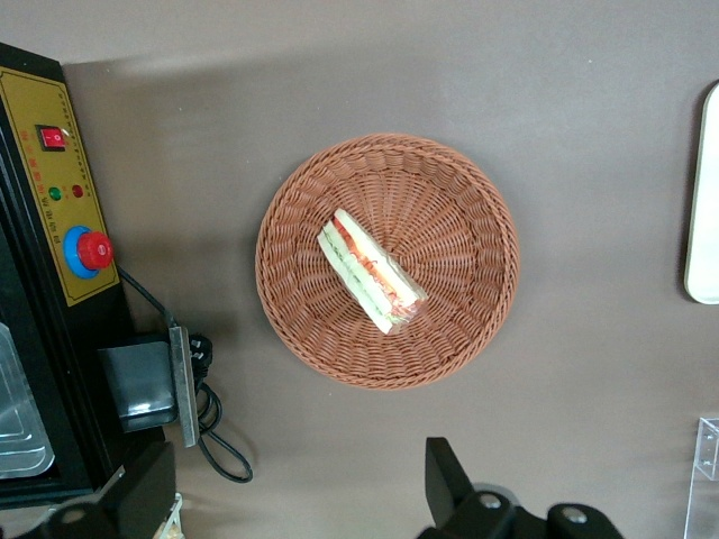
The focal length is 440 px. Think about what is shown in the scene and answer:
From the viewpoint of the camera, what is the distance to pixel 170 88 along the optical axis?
494 millimetres

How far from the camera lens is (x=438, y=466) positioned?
0.411ft

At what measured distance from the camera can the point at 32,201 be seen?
0.40m

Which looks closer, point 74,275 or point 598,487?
point 74,275

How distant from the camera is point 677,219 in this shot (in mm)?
522

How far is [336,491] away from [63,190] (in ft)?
1.70

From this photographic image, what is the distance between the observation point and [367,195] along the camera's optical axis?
507mm

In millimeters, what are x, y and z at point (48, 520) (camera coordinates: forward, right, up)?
(97, -70, -55)

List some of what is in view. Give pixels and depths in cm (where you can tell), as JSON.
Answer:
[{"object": "cream rectangular tray", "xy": [704, 201]}, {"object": "round reddish-brown wicker basket", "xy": [467, 319], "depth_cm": 52.8}]

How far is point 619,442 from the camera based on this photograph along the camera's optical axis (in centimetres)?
60.1

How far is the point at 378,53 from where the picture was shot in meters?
0.48

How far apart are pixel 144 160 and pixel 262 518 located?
526mm

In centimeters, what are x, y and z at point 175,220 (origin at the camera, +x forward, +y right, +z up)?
(53.2, -22.9, 6.7)

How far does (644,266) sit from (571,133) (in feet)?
0.63

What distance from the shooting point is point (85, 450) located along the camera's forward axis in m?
0.45

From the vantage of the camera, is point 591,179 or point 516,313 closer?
point 591,179

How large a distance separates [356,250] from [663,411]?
18.96 inches

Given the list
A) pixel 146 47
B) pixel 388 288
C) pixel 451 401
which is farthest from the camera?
pixel 451 401
